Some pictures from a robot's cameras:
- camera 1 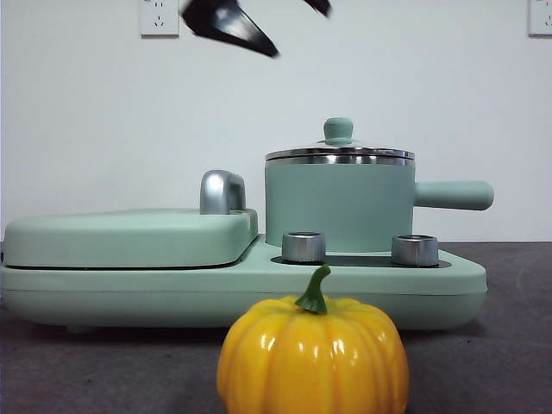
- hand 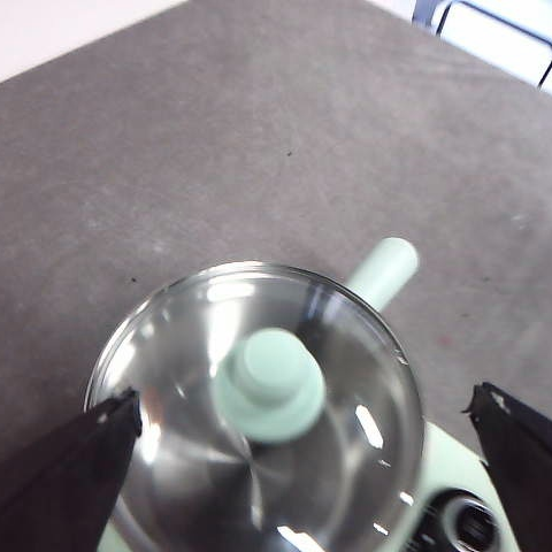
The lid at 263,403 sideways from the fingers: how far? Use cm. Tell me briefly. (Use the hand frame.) That's 1.9 centimeters left.
